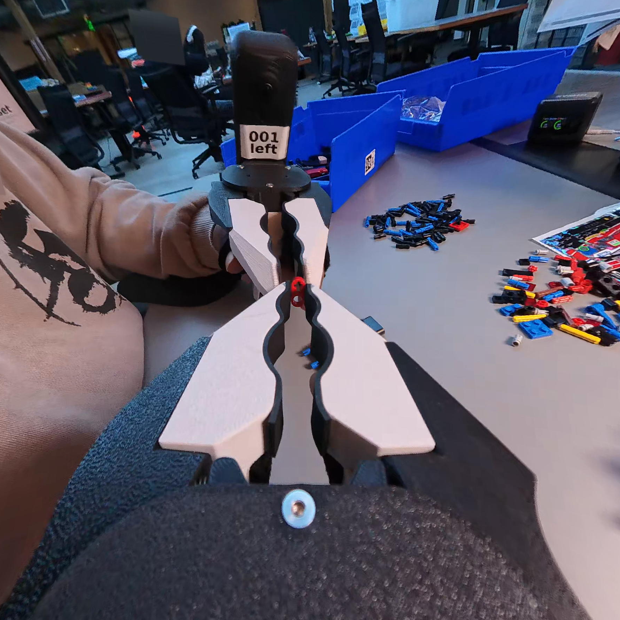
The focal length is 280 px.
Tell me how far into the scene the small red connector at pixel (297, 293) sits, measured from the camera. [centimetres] approx. 14.4 cm
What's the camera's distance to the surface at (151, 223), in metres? approx. 0.321 m
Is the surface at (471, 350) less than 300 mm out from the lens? yes
